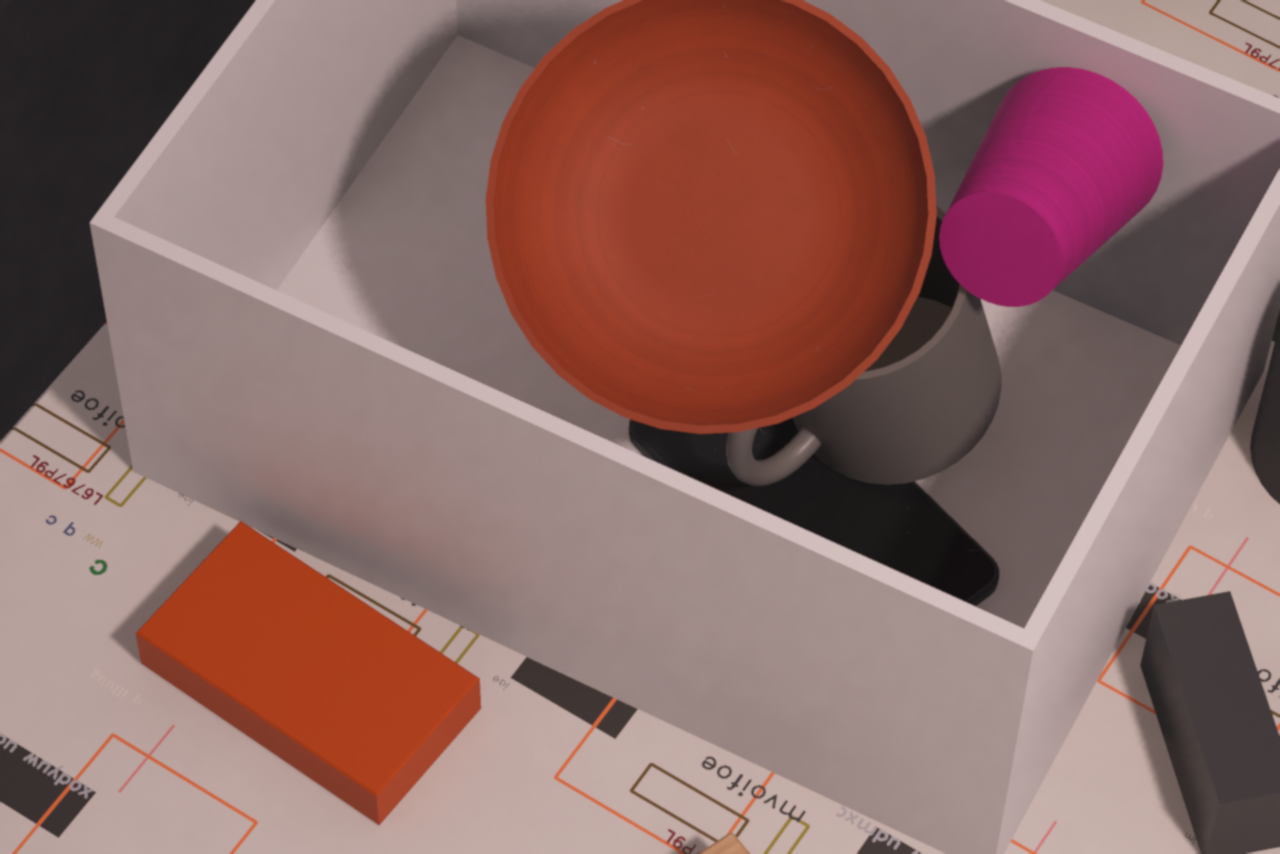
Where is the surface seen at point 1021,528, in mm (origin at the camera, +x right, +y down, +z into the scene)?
(151, 40, 1619)

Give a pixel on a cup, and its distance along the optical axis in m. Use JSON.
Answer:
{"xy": [1049, 185], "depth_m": 1.511}

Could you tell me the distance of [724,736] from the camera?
1.56 metres

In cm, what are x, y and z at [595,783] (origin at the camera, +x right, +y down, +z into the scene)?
(-1.7, 13.6, 155.8)

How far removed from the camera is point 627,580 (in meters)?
1.50

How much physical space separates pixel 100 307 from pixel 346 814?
0.73 m

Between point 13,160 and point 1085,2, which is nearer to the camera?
point 1085,2

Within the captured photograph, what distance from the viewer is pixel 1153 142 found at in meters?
1.56

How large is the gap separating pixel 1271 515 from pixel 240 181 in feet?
1.41

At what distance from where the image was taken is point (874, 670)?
1461mm

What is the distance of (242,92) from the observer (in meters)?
1.56

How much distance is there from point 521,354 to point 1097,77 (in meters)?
0.27

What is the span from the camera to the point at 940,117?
5.343ft

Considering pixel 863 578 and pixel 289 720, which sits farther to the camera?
pixel 289 720

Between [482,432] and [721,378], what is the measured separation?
117 mm

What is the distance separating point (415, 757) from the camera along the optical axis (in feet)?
5.05

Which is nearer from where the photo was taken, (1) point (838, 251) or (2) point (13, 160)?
(1) point (838, 251)

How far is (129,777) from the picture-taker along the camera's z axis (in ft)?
5.11
